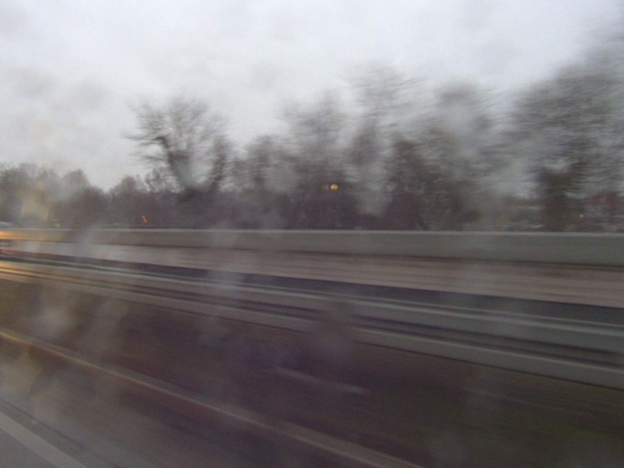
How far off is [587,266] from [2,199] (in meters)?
68.0

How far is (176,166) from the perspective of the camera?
30.6 metres

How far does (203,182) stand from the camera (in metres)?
32.3

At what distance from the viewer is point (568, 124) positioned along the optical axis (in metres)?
18.8

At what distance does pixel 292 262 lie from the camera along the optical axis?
4.16 metres

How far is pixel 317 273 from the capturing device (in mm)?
4196

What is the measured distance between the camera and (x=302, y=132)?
21565 mm

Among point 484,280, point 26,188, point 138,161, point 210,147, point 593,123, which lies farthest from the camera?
point 26,188

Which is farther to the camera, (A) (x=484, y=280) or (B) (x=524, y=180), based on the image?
(B) (x=524, y=180)

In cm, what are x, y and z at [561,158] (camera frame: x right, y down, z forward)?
(969, -288, 1976)

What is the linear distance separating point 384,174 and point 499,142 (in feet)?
15.3

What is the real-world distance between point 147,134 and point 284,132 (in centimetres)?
1094

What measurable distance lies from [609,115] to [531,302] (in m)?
21.2

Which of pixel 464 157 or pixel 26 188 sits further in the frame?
pixel 26 188

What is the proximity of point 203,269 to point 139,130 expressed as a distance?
792 inches

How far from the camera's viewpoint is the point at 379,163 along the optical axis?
24.7 meters

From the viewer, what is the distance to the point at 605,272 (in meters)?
2.95

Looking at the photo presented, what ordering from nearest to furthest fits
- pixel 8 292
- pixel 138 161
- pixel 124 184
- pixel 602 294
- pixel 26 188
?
pixel 602 294 < pixel 8 292 < pixel 138 161 < pixel 26 188 < pixel 124 184

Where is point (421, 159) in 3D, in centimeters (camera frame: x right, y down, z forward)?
(508, -344, 2310)

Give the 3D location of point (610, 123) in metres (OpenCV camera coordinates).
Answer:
(13.42, -4.92, 23.16)

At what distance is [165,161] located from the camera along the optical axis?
3038 centimetres

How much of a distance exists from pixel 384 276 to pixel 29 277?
5.84 metres
